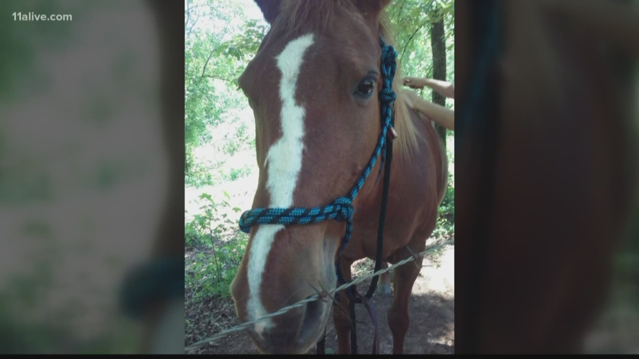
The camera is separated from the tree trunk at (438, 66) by 4.96 m.
